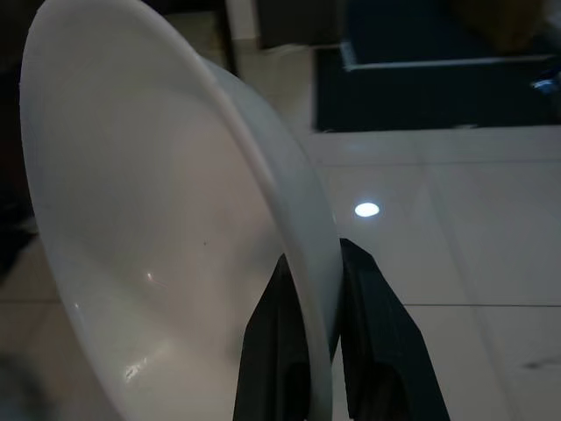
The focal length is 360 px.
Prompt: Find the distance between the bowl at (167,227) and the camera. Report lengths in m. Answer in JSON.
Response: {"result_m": 0.148}

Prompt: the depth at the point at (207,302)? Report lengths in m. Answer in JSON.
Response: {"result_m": 0.148}

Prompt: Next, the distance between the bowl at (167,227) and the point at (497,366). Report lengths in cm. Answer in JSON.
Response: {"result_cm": 85.3}

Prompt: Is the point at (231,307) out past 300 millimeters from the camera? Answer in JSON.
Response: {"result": false}

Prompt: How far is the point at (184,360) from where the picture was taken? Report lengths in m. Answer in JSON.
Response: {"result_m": 0.154}

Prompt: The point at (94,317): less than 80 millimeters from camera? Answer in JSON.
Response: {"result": false}

